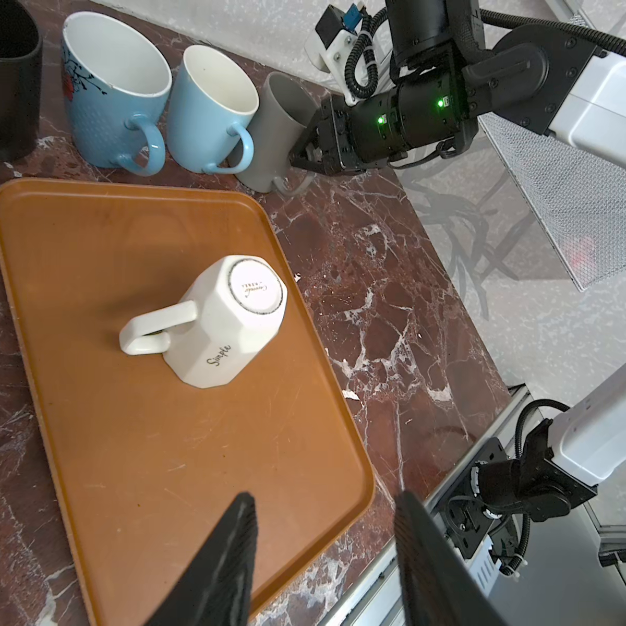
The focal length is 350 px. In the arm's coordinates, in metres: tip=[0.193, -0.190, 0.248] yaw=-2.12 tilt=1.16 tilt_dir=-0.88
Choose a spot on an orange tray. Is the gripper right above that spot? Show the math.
Orange tray: pixel (151, 434)
Where the gripper would land: (128, 547)
Error right in the image ≈ -0.003 m
Error up in the image ≈ 0.074 m
Image right, in the arm's axes = (cos(yaw), sin(yaw)) = (cos(-2.12), sin(-2.12)) = (-0.522, -0.853)
Image up, in the arm's axes = (-sin(yaw), cos(yaw)) = (0.853, -0.522)
Move = error right × image right + error up × image up = -0.003 × (-0.522, -0.853) + 0.074 × (0.853, -0.522) = (0.065, -0.036) m
New position = tip + move = (0.193, -0.190) + (0.065, -0.036) = (0.258, -0.226) m
Length of the move = √(0.065² + (-0.036)²) = 0.074 m
Lined up (within 0.02 m)? 0.074 ≥ 0.02, so no
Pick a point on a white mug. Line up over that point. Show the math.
White mug: pixel (227, 319)
Where the gripper would land: (128, 547)
Error right in the image ≈ 0.009 m
Error up in the image ≈ 0.127 m
Image right, in the arm's axes = (cos(yaw), sin(yaw)) = (cos(-2.12), sin(-2.12)) = (-0.522, -0.853)
Image up, in the arm's axes = (-sin(yaw), cos(yaw)) = (0.853, -0.522)
Move = error right × image right + error up × image up = 0.009 × (-0.522, -0.853) + 0.127 × (0.853, -0.522) = (0.104, -0.074) m
New position = tip + move = (0.193, -0.190) + (0.104, -0.074) = (0.297, -0.264) m
Length of the move = √(0.104² + (-0.074)²) = 0.128 m
Lined up before moving (within 0.02 m)? 0.128 ≥ 0.02, so no
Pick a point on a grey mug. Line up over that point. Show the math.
Grey mug: pixel (276, 129)
Where the gripper would land: (128, 547)
Error right in the image ≈ 0.033 m
Error up in the image ≈ 0.387 m
Image right, in the arm's axes = (cos(yaw), sin(yaw)) = (cos(-2.12), sin(-2.12)) = (-0.522, -0.853)
Image up, in the arm's axes = (-sin(yaw), cos(yaw)) = (0.853, -0.522)
Move = error right × image right + error up × image up = 0.033 × (-0.522, -0.853) + 0.387 × (0.853, -0.522) = (0.313, -0.230) m
New position = tip + move = (0.193, -0.190) + (0.313, -0.230) = (0.506, -0.420) m
Length of the move = √(0.313² + (-0.230)²) = 0.388 m
Lined up before moving (within 0.02 m)? 0.388 ≥ 0.02, so no
